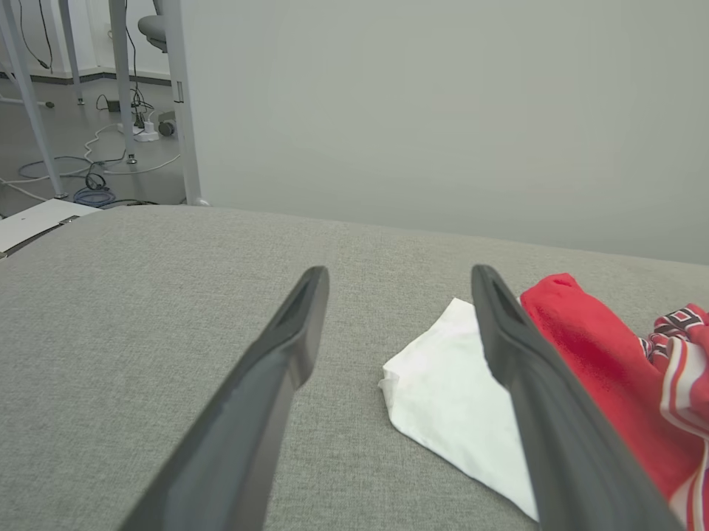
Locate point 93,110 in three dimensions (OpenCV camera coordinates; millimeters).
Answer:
(-1453, -868, 2034)

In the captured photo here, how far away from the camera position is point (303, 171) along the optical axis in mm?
671

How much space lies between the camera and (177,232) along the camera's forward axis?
15.58 inches

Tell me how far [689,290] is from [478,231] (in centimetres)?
36.3

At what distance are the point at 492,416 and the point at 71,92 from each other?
301.7 centimetres

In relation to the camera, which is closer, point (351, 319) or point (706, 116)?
point (351, 319)

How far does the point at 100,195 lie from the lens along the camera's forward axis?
3.972 feet

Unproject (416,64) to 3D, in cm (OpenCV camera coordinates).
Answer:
(9.8, -31.8, 54.7)

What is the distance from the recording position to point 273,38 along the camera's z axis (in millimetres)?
549

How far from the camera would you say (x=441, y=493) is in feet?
0.640

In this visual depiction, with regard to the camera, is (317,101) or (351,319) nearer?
(351,319)

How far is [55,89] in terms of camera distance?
7.582ft

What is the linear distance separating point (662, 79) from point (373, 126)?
478 mm

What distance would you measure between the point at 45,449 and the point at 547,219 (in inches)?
29.58

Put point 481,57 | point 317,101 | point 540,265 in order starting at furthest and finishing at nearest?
1. point 317,101
2. point 481,57
3. point 540,265

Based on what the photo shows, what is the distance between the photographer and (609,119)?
56.1cm

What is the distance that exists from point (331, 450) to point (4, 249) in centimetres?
76.0

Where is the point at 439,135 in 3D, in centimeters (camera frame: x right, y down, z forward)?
(14.7, -22.7, 60.7)

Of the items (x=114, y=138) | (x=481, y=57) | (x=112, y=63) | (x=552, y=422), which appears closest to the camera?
(x=552, y=422)

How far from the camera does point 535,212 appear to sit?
0.673 m

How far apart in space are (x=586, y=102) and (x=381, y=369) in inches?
22.91

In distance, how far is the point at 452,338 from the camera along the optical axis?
27.9 centimetres
